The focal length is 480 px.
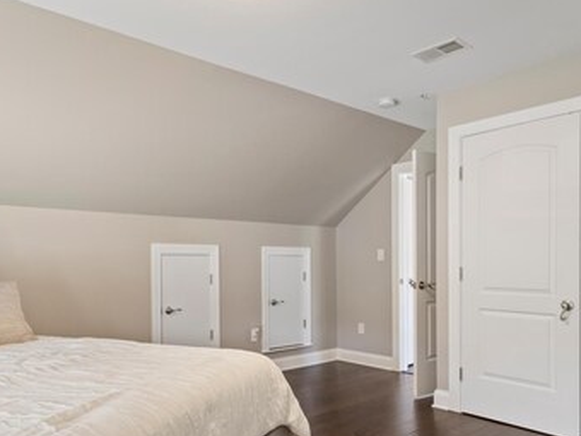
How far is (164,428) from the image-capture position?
134 cm

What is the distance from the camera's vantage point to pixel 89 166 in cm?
343

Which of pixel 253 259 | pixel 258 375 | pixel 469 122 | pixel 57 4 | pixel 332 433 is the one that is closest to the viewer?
pixel 258 375

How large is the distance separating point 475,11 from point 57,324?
3.38 meters

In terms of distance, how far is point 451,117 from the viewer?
12.7 feet

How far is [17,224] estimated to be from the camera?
133 inches

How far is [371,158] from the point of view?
4975 mm

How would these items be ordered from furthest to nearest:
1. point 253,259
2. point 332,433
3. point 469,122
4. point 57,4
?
point 253,259, point 469,122, point 332,433, point 57,4

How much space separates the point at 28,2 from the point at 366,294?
4111 mm

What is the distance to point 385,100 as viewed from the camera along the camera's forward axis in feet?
13.2

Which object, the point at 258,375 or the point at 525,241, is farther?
the point at 525,241

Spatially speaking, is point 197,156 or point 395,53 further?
point 197,156

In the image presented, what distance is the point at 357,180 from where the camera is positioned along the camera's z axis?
204 inches

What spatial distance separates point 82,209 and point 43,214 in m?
0.30

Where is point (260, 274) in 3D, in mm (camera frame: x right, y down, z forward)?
(-322, 598, 4974)

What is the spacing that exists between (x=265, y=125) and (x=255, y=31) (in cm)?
113

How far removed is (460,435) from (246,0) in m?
2.90

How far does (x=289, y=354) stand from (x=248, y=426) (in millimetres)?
3380

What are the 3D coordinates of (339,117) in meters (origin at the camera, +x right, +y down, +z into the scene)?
(0.40, -0.83, 4.26)

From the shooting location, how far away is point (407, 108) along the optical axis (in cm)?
430

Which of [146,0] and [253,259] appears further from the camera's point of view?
[253,259]

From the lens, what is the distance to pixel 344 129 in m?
4.42

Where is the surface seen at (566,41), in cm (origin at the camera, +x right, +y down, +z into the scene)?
(162, -102, 313)
